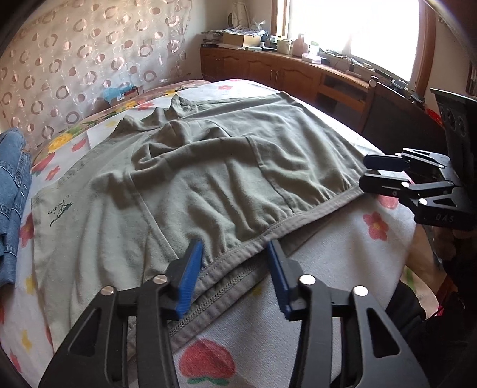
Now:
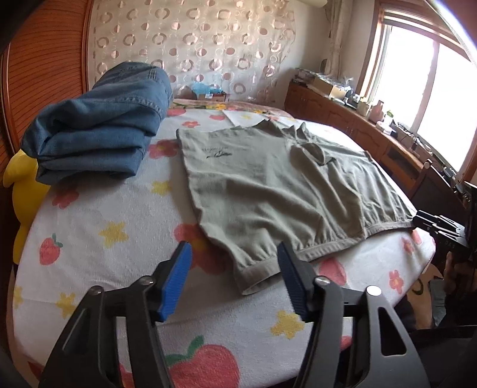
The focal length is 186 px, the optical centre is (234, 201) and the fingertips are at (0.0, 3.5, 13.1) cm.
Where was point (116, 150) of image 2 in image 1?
out of view
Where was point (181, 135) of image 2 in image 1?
[33, 205]
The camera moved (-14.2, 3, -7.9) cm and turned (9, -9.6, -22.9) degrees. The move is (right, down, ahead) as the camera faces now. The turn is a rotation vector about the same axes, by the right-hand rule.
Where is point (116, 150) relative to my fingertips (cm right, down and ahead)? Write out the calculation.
Match in image 1: out of view, so can't triangulate
Depth by eye ~ 16.4 cm
Right of the camera ~ -12.6 cm
Down from the camera ~ -5.5 cm
From the fingertips = (right, down, depth) - fingertips = (-12.6, -5.5, 16.4) - (0.0, 3.5, 13.1) = (-12.6, -9.0, 3.3) cm
Is that point where the fingertips would close? no
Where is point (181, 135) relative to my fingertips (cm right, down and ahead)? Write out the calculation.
Match in image 1: (33, 205)
Lens distortion: too large to triangulate
Depth by eye ~ 25.5 cm
Right of the camera ~ -7.9 cm
Down from the camera ~ -9.9 cm
From the fingertips = (right, down, depth) - fingertips = (-7.9, -9.9, 25.5) - (0.0, 3.5, 13.1) = (-7.9, -13.4, 12.4) cm
Is that point where the fingertips would close? no
